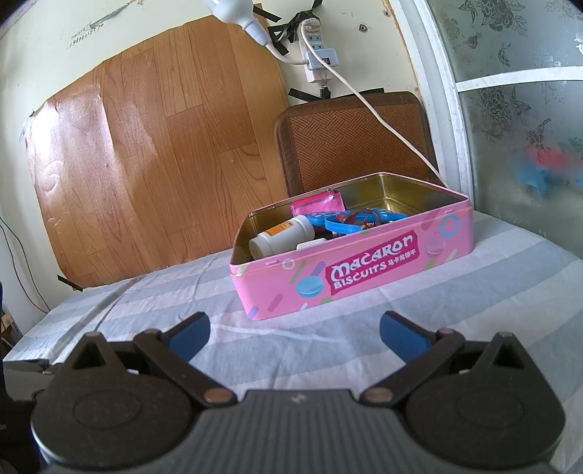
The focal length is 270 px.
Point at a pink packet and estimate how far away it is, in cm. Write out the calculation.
Pixel: (317, 202)
Endpoints: (290, 205), (342, 200)
Size in the image = sqrt((342 - 290)**2 + (205 - 200)**2) = 52 px
Real size ~ 9.8 cm
Depth = focal length * real size / size in the image = 270 * 9.8 / 52 = 50.9 cm
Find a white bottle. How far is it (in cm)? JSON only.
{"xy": [282, 237], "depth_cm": 41.9}
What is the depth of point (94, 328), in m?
0.368
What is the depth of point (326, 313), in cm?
27.3
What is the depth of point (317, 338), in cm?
24.2
